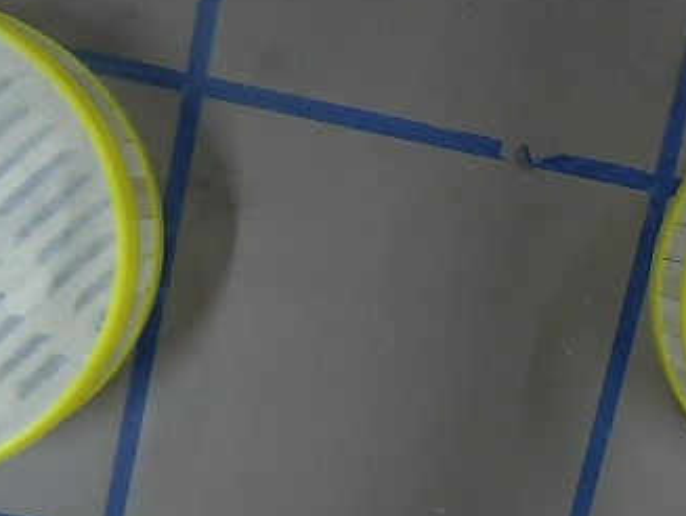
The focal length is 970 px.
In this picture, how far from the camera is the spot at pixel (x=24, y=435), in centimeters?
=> 44.2 centimeters
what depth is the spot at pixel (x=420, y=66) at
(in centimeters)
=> 48.1 centimeters
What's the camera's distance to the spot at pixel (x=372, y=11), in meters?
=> 0.480 meters
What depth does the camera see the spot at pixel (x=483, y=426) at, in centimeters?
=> 49.7 centimeters
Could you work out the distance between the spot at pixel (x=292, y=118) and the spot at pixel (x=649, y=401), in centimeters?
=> 23.4 centimeters
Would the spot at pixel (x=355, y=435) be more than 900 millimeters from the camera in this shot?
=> no
